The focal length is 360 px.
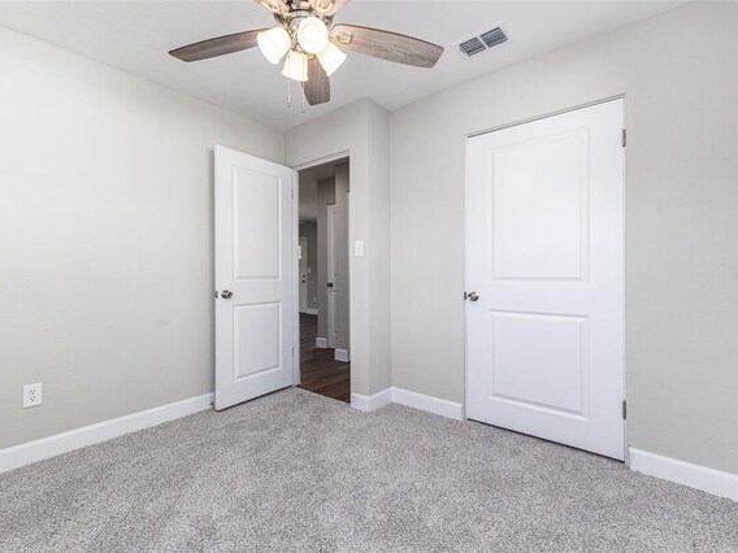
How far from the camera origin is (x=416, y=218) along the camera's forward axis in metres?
2.91

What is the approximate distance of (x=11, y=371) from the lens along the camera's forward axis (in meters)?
2.01

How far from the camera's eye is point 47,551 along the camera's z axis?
4.56 feet

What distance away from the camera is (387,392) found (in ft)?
9.88

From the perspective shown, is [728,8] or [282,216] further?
[282,216]

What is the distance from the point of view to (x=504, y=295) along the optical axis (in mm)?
2487

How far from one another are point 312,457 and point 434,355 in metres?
1.18

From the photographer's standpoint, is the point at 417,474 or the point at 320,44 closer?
the point at 320,44

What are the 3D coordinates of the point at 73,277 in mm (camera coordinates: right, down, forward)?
(-1821, 4, 2225)

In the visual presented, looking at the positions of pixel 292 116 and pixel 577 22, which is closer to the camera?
pixel 577 22

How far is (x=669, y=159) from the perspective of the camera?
1.89m

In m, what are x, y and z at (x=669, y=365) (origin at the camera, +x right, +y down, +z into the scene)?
(1.56, 0.46, 1.90)

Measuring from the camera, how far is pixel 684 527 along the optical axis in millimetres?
1534

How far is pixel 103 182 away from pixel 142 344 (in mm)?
1118

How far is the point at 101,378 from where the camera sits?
2351mm

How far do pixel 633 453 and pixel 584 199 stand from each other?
144 centimetres

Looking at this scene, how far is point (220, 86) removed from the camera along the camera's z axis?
2680mm

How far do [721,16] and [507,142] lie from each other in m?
1.09

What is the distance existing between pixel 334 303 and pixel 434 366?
235cm

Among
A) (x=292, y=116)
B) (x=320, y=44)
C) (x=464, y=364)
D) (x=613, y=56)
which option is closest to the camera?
(x=320, y=44)

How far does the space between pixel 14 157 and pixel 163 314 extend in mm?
1233

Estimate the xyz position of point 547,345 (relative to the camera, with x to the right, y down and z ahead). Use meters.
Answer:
(1.14, 0.44, 2.32)

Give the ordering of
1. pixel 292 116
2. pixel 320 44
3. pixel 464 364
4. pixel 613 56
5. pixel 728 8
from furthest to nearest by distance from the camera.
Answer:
pixel 292 116
pixel 464 364
pixel 613 56
pixel 728 8
pixel 320 44
